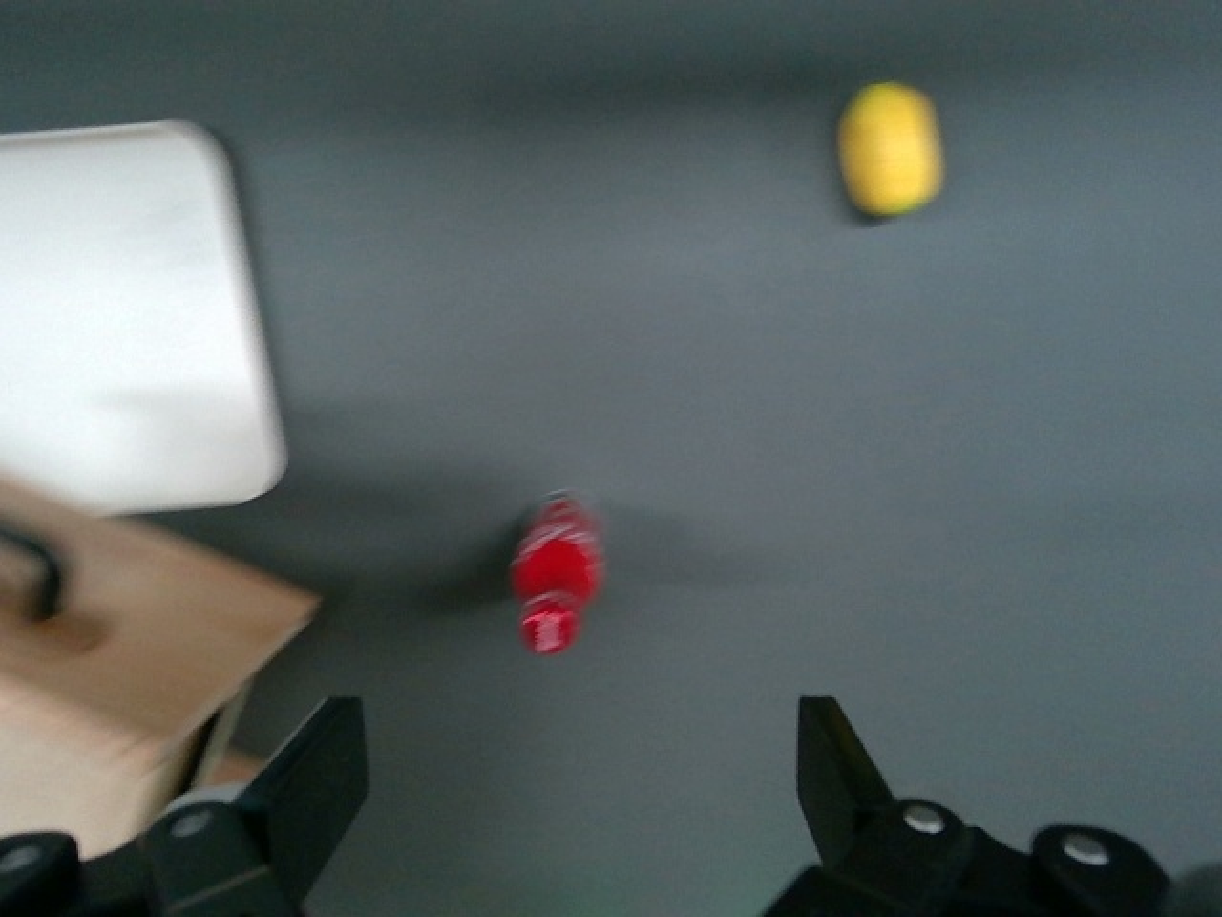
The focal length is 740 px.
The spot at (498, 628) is 0.0 cm above the tabletop.
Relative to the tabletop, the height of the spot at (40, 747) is 24.9 cm.
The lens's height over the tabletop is 55.5 cm.
